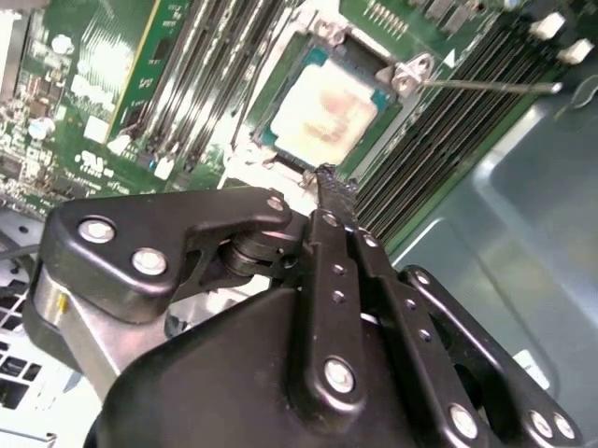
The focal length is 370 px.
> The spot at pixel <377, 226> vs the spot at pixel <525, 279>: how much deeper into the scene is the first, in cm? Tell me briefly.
Something like 7.3 cm.
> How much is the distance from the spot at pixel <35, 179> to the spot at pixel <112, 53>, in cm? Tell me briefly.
Approximately 8.8 cm.
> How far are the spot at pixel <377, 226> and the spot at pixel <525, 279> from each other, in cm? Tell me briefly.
It comes to 9.0 cm.
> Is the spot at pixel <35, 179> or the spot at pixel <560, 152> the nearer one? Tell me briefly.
The spot at pixel <560, 152> is nearer.
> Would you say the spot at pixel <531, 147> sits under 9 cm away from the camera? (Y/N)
N
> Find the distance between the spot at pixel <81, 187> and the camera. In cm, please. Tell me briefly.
It's 20.9 cm away.
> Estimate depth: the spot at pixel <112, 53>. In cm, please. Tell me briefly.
Around 17.2 cm.
